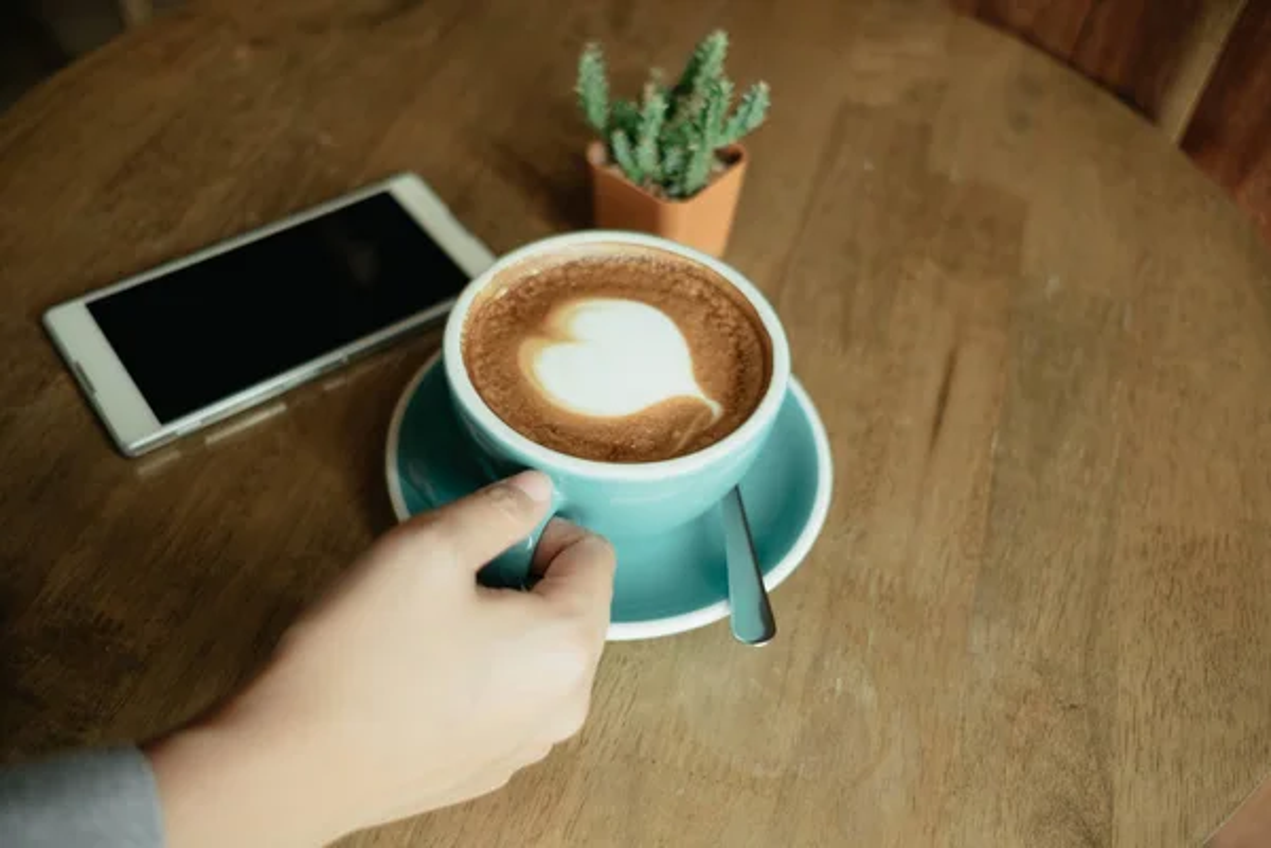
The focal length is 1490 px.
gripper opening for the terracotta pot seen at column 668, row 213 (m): 0.049
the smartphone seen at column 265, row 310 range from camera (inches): 19.6
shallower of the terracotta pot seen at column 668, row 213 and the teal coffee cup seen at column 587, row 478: teal coffee cup
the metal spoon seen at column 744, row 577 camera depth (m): 0.428
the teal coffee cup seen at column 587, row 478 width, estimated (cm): 9.1
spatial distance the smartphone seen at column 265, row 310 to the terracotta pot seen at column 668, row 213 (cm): 13.8
